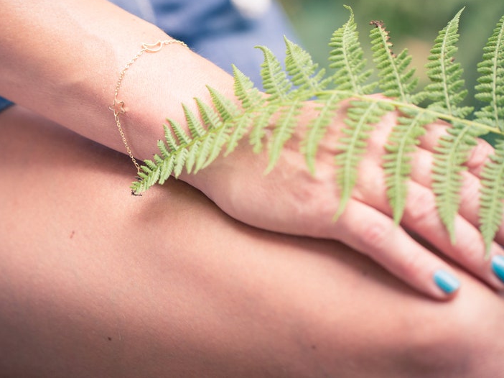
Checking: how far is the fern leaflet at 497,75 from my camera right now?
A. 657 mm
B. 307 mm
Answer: B
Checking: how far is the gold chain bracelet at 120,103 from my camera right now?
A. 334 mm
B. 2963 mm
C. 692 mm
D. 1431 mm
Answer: A
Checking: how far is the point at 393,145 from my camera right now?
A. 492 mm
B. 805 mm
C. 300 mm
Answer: C
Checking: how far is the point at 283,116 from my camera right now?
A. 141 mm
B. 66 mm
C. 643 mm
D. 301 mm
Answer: D
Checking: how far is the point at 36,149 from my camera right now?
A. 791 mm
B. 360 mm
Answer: B
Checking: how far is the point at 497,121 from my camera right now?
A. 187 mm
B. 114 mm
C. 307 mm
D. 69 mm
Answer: C
